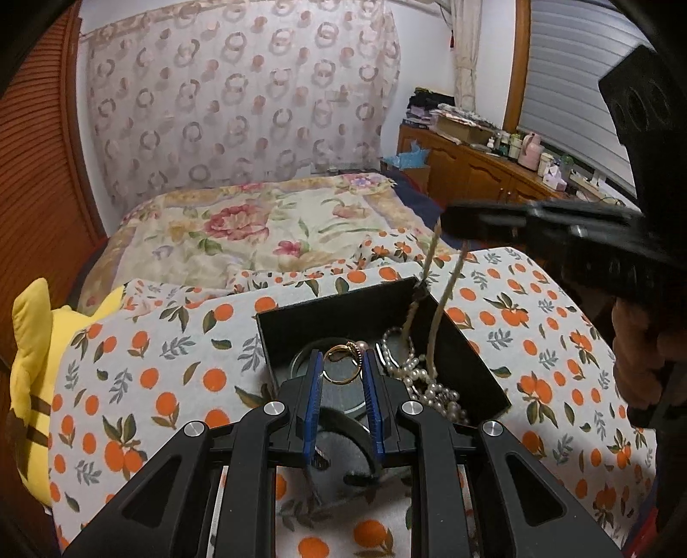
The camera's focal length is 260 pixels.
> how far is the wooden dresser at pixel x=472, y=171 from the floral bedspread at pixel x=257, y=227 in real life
1.308 m
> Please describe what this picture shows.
In a bedroom, a black gripper holds a ring above an open dark box containing jewelry, which rests on a cloth printed with orange fruit, while a second gripper reaches in from the right.
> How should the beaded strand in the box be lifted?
Gently, without pulling or snagging it.
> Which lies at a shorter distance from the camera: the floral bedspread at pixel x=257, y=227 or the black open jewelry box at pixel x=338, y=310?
The black open jewelry box
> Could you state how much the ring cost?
The price of the ring cannot be determined from the photo.
